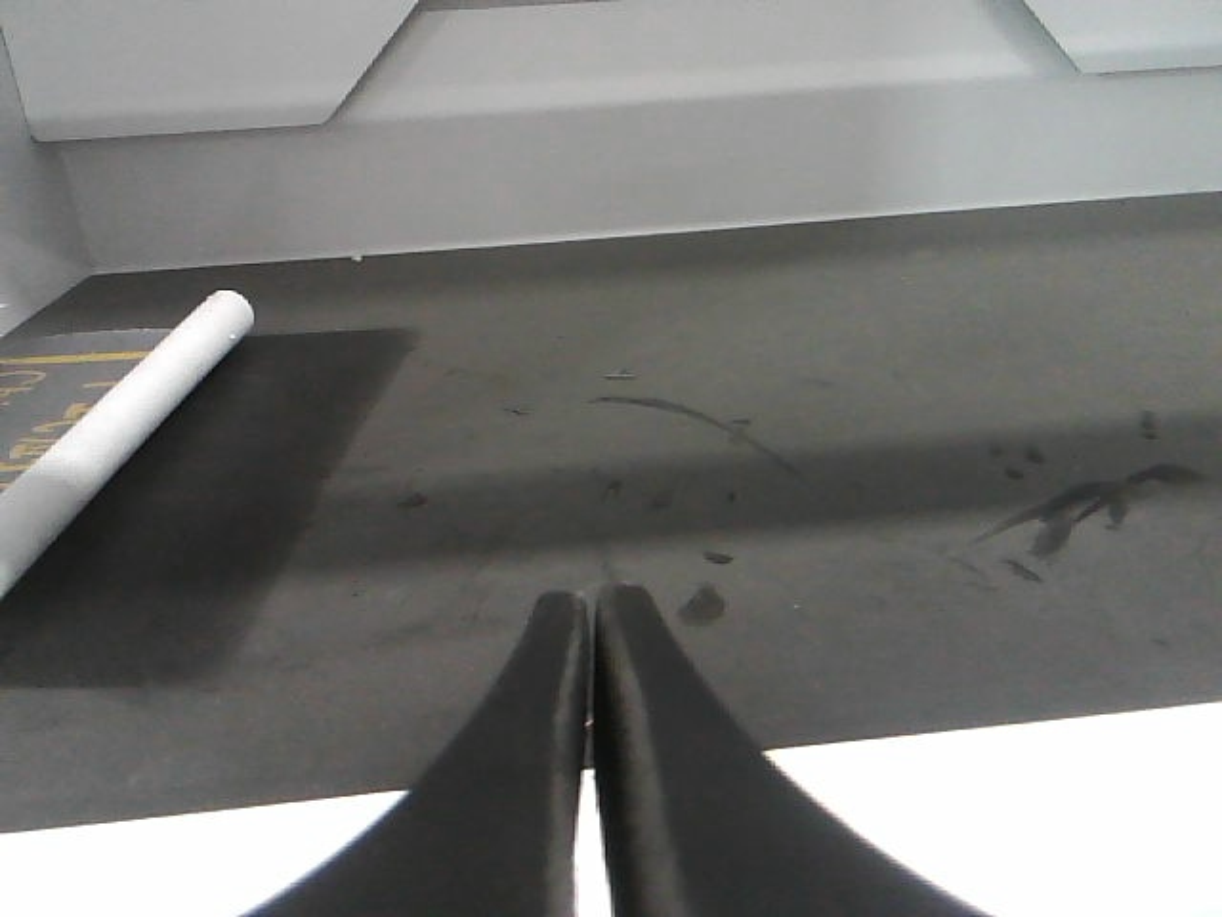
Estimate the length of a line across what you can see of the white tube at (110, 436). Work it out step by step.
True size ≈ 3.2 cm
Edge pixels: (86, 415), (131, 456)
Size in the image = √((131 - 86)² + (456 - 415)²) = 61 px
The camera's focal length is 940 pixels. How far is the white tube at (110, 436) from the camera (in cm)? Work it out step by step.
Depth = focal length · true size / size in the image = 940 · 3.2 / 61 = 49.3 cm
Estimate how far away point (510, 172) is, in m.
0.954
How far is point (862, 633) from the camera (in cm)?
37.3
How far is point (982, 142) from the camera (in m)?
0.979
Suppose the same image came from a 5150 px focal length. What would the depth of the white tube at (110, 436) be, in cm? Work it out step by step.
Depth = focal length · true size / size in the image = 5150 · 3.2 / 61 = 270.2 cm
